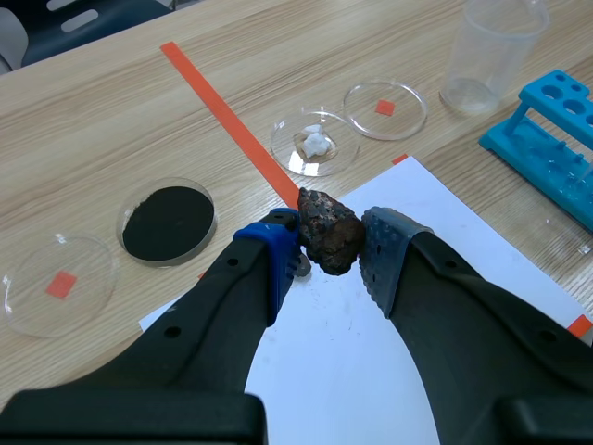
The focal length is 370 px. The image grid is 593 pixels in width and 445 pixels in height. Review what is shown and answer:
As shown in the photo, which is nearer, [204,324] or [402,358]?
[204,324]

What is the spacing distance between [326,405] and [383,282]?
166 millimetres

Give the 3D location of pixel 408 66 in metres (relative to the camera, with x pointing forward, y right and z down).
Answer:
(0.444, 0.133, -0.200)

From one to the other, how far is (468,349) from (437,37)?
50.1 cm

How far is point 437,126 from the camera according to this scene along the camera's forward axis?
393 millimetres

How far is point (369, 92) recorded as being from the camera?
0.42 metres

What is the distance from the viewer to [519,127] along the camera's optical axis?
1.228 feet

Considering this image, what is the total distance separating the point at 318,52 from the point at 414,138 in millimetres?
178

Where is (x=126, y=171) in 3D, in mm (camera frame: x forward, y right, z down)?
(363, -174, -58)

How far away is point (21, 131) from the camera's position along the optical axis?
1.282 feet

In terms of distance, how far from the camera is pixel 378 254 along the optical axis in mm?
130

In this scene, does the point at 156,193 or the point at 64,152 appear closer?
the point at 156,193

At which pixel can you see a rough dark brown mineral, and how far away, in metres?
(329, 231), 0.135 metres

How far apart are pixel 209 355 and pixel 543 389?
6.5cm

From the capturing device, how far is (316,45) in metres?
0.47

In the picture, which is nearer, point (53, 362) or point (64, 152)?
point (53, 362)

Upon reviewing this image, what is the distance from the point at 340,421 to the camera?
0.25m

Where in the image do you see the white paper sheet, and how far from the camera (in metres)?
(371, 362), 0.270 metres

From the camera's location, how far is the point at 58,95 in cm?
41.9
